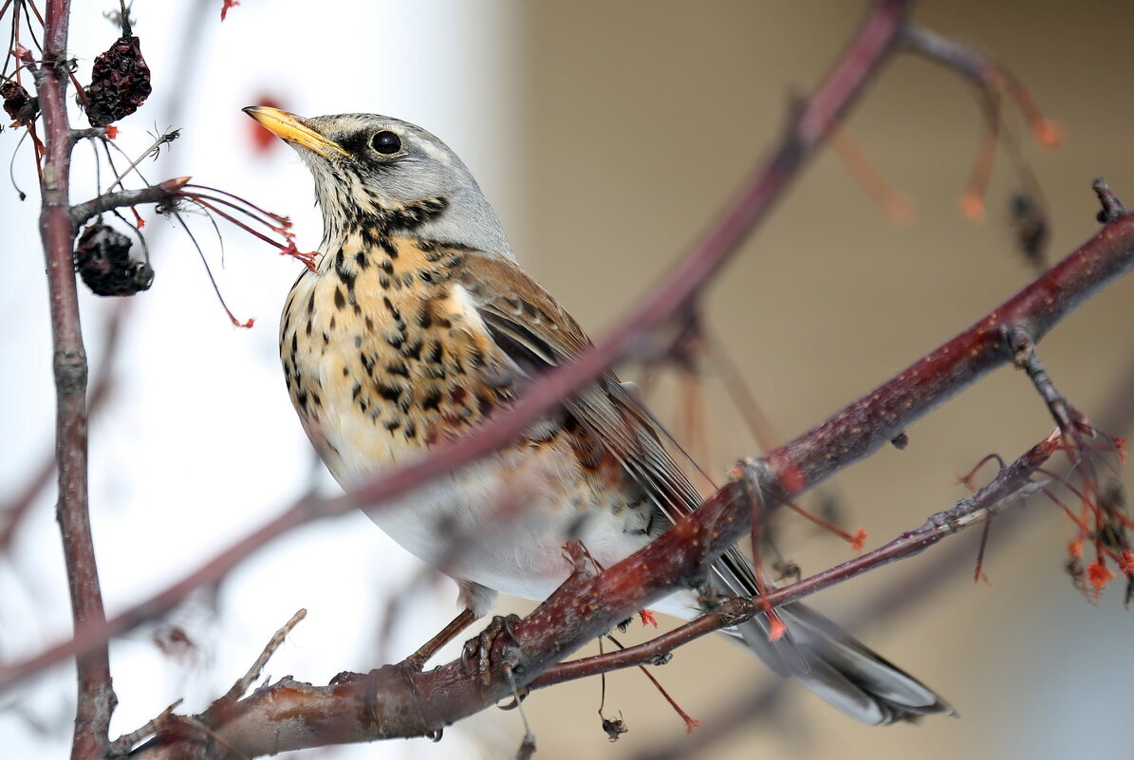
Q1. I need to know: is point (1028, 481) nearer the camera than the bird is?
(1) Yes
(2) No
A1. 1

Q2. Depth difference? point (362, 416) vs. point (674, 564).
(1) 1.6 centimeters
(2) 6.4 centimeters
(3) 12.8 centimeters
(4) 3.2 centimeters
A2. 3

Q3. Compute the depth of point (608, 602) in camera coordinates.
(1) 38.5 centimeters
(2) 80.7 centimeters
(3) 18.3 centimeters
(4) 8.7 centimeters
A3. 1

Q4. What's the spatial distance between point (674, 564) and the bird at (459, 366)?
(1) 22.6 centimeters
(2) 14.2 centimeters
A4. 2

